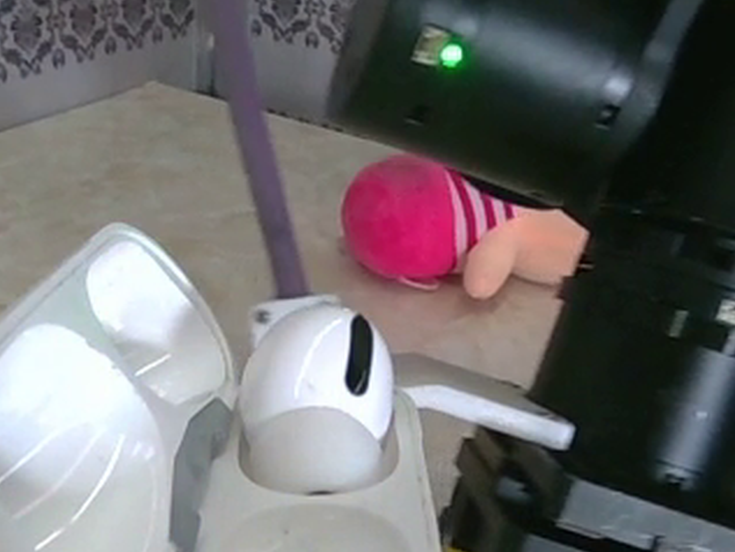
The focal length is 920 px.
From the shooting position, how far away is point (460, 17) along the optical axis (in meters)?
0.184

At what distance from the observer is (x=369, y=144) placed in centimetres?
72.4

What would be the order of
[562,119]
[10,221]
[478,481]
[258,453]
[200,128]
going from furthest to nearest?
[200,128], [10,221], [478,481], [562,119], [258,453]

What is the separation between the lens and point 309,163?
2.223 feet

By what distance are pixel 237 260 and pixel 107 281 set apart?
0.440 meters

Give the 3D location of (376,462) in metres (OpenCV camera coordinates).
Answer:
(0.001, 0.017, 0.083)

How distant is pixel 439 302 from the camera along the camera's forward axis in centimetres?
50.7

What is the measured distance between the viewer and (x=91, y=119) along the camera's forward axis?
2.328 feet

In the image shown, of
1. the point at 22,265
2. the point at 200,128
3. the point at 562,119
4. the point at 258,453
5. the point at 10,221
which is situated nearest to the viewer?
the point at 258,453

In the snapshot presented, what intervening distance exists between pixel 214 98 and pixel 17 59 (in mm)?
178

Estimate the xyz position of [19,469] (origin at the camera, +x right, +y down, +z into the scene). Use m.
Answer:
(-0.023, 0.013, 0.058)

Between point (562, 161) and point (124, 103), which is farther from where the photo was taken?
point (124, 103)

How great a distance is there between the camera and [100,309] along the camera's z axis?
0.274ft

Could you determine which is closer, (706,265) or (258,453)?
(258,453)

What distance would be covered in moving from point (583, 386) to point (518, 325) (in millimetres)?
280

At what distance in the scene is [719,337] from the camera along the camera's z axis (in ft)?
0.665

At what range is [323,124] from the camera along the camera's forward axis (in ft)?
2.792

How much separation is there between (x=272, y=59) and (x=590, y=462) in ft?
2.339

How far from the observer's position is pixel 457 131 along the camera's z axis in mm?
195

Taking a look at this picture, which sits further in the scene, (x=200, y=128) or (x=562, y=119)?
(x=200, y=128)

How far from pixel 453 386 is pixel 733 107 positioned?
0.277 ft

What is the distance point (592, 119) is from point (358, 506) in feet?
0.451

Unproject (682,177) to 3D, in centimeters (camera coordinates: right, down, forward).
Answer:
(6.8, -2.1, 20.7)
